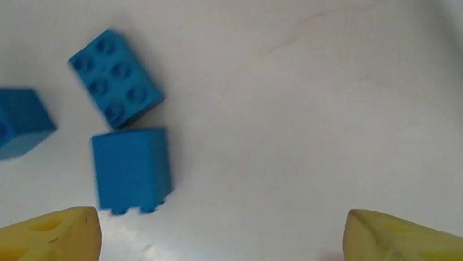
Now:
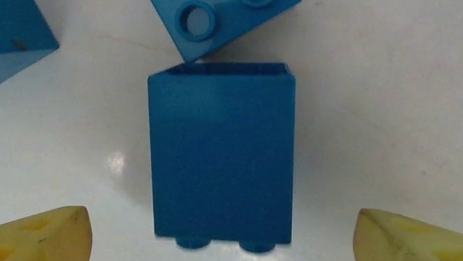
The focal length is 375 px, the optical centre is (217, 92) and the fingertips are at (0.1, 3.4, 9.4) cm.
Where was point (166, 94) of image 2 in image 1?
[100, 143]
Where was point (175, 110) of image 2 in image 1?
[105, 149]
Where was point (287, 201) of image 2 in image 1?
[160, 184]
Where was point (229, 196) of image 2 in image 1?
[132, 185]
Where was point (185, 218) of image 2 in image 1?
[113, 197]
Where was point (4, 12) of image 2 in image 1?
[31, 115]
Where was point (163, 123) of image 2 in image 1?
[100, 155]
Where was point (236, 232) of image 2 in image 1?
[137, 201]
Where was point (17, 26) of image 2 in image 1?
[38, 120]
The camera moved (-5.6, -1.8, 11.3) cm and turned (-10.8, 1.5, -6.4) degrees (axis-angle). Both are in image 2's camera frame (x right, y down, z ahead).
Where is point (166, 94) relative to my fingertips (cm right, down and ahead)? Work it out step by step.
In image 1: (100, 143)
Lens distortion: small
With the camera's turn undone = (100, 143) rotated by (10.8, -1.5, 6.4) degrees = (89, 58)
Parallax in x = 89 - 166 = -77 px
Pixels from centre = 89 - 217 = -128 px
Depth = (focal length · move right - pixels from centre · move ahead) / parallax = (375 · (-5.6) - (-128) · 11.3) / (-77) = (-2100 - (-1446.4)) / (-77) = -653.6 / (-77) = 8.5 cm
Right of the camera = (x - centre x) · depth / focal length = (166 - 217) · 8.5 / 375 = -1.2 cm
Down from the camera = (y - centre y) · depth / focal length = (94 - 92) · 8.5 / 375 = 0.0 cm
From the fingertips = (right, down, depth) - fingertips = (-1.2, 0.0, 8.5) - (0.1, 3.4, 9.4) = (-1.3, -3.4, -0.9) cm
Between the fingers? no
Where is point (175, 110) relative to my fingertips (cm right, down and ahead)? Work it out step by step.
In image 1: (105, 149)
Lens distortion: small
With the camera's turn undone = (105, 149) rotated by (10.8, -1.5, 6.4) degrees = (93, 65)
Parallax in x = 93 - 175 = -82 px
Pixels from centre = 93 - 217 = -124 px
Depth = (focal length · move right - pixels from centre · move ahead) / parallax = (375 · (-5.6) - (-124) · 11.3) / (-82) = (-2100 - (-1401.2)) / (-82) = -698.8 / (-82) = 8.5 cm
Right of the camera = (x - centre x) · depth / focal length = (175 - 217) · 8.5 / 375 = -1.0 cm
Down from the camera = (y - centre y) · depth / focal length = (110 - 92) · 8.5 / 375 = 0.4 cm
From the fingertips = (right, down, depth) - fingertips = (-1.0, 0.4, 8.5) - (0.1, 3.4, 9.4) = (-1.1, -3.0, -0.9) cm
Between the fingers? no
